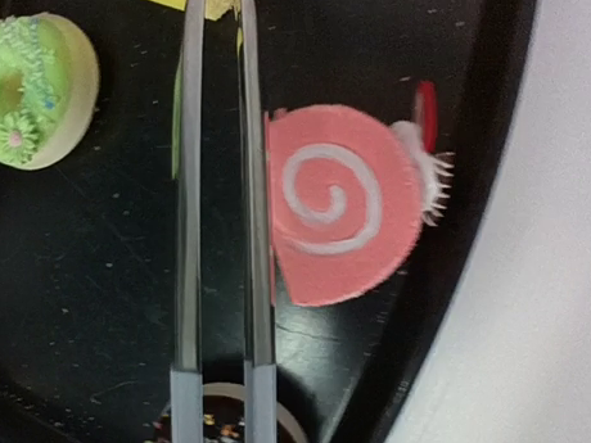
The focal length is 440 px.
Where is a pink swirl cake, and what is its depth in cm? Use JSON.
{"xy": [337, 204], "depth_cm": 12.3}
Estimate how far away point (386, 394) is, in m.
0.151
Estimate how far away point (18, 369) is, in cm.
22.8
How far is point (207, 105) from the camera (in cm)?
16.1
